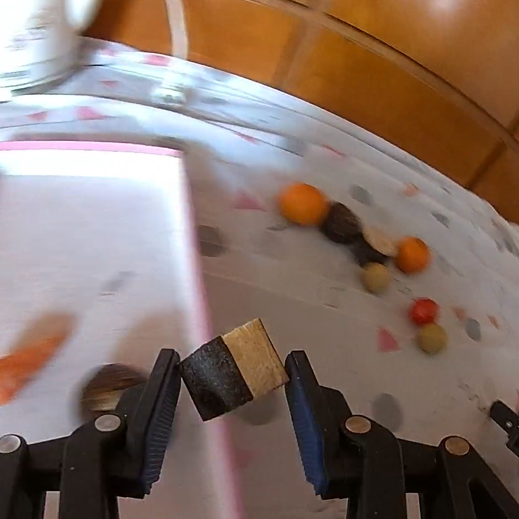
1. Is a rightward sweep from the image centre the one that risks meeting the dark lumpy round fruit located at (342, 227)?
yes
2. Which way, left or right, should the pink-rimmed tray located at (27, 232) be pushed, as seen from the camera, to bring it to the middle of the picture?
right
